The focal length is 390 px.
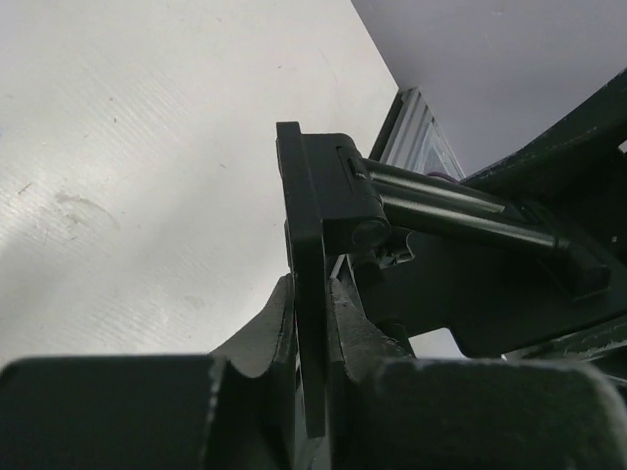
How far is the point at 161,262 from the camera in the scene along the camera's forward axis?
32.6 cm

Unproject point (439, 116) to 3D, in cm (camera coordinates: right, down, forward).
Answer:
(24.1, -22.7, 74.9)

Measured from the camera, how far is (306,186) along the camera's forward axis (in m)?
0.113

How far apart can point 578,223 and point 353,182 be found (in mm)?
135

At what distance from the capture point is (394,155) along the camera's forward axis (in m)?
0.636

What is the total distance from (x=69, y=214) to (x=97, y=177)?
1.38 inches

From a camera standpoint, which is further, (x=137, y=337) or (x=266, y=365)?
(x=137, y=337)

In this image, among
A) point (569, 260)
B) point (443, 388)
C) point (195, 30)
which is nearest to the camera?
point (443, 388)

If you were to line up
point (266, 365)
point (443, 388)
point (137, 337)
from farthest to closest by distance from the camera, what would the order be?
point (137, 337)
point (266, 365)
point (443, 388)

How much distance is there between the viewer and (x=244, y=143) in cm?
40.7

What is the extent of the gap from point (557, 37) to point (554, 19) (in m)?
0.028

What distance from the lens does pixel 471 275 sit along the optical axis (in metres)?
0.170

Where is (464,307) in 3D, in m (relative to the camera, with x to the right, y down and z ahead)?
(0.064, 0.031, 0.164)

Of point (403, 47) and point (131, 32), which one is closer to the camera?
point (131, 32)

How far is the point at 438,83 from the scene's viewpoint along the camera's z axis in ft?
2.285

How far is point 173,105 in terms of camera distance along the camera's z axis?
0.350 metres

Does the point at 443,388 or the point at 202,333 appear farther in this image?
the point at 202,333

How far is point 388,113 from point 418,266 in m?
0.531

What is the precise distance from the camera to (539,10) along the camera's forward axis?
55.9 centimetres

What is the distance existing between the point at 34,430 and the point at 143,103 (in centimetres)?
34.6

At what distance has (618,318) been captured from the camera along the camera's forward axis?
135 mm

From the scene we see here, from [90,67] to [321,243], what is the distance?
295 mm

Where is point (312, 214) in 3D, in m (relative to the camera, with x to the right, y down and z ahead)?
(0.000, -0.005, 0.103)
